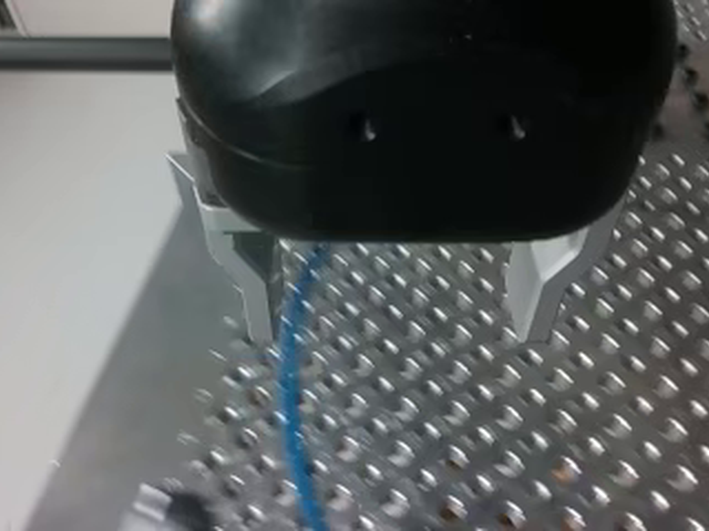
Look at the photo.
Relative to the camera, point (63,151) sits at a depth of 1.546 m.
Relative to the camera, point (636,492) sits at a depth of 0.237 m.
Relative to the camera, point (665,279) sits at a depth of 0.306 m.
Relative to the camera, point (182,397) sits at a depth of 0.277 m.
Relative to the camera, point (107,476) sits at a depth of 0.253 m.
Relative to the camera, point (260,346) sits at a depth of 0.293 m.
